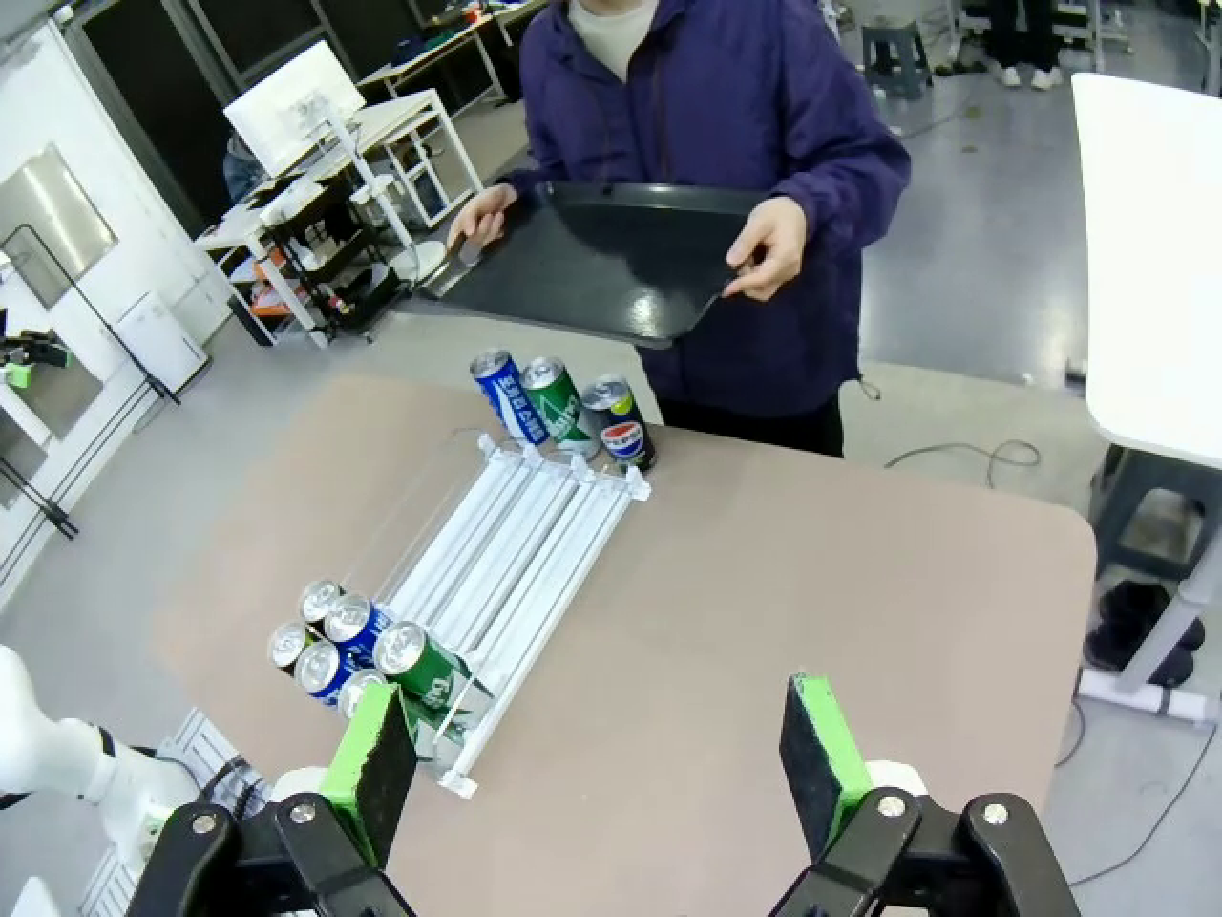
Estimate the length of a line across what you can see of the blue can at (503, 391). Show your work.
Actual size ≈ 12.9 cm
Opposite edges: (484, 352), (530, 444)
Size in the image = √((530 - 484)² + (444 - 352)²) = 103 px
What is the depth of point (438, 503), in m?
0.867
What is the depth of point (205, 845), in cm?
7.7
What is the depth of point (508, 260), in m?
0.853
